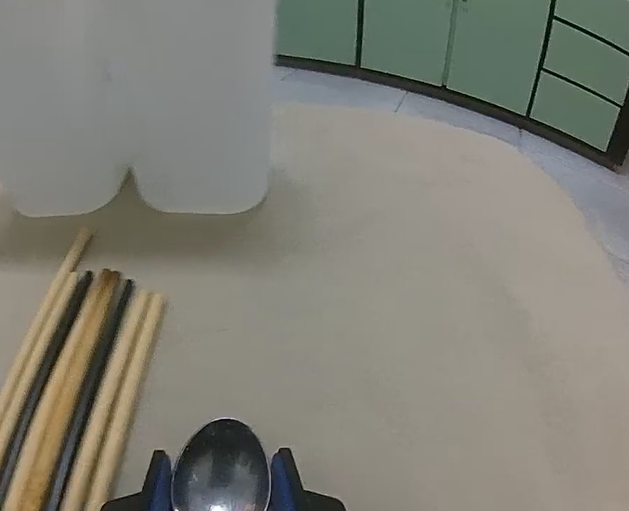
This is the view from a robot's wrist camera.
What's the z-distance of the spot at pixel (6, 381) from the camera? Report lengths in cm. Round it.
13 centimeters
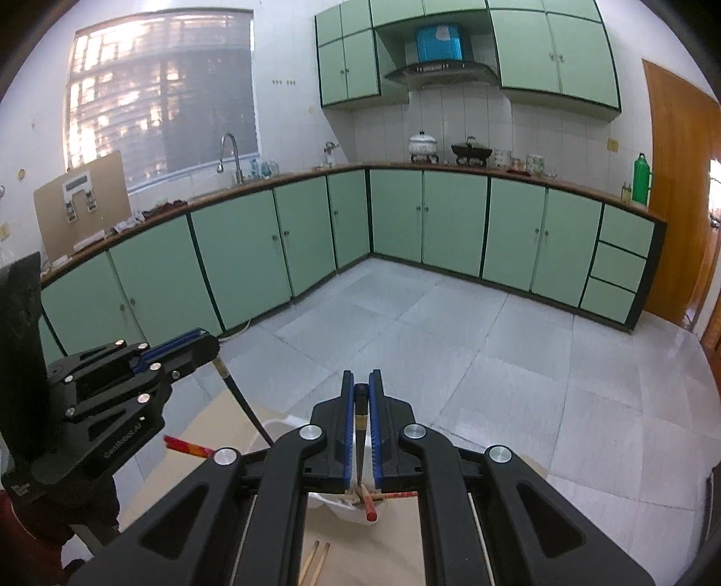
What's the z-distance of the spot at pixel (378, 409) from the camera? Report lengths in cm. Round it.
9 centimeters
